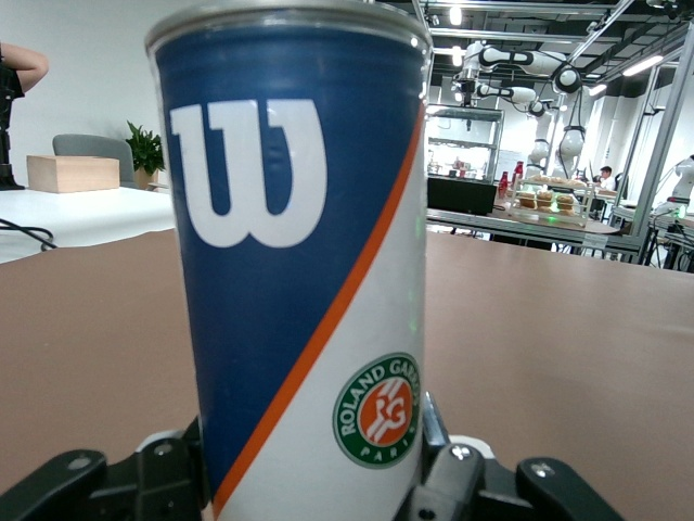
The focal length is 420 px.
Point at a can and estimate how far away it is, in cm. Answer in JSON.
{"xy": [294, 250], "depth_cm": 8.3}
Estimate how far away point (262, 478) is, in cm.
9.6
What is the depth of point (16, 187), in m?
1.130
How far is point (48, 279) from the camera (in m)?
0.504
